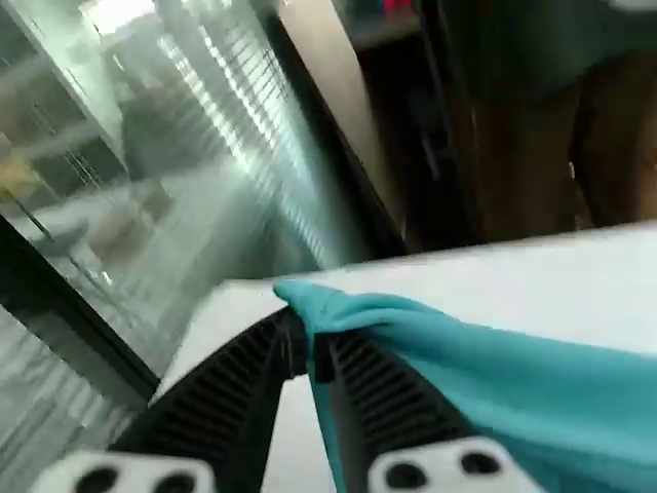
Order the surface at (318, 130) and the surface at (214, 154) by distance to the camera: which is closest?
=> Of the two, the surface at (318, 130) and the surface at (214, 154), the one nearest the camera is the surface at (214, 154).
quick q: the surface at (335, 119) under 4 m from the cam? (yes/no)
=> Yes.
Is the surface at (104, 302) farther from the camera than the surface at (217, 194), or is it the other way around?
=> Depth comparison of the surface at (104, 302) and the surface at (217, 194): the farther is the surface at (217, 194).
closer one? the surface at (325, 78) / the surface at (612, 42)
=> Between the surface at (325, 78) and the surface at (612, 42), the one more in the foreground is the surface at (612, 42).
Next, the distance between the surface at (217, 194) and the surface at (104, 302). [meters]
=> The distance from the surface at (217, 194) to the surface at (104, 302) is 0.396 m.
